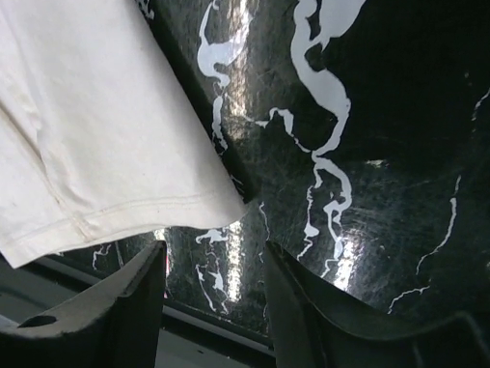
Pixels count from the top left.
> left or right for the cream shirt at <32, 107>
left
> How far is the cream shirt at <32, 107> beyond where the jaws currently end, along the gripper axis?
9.8 cm
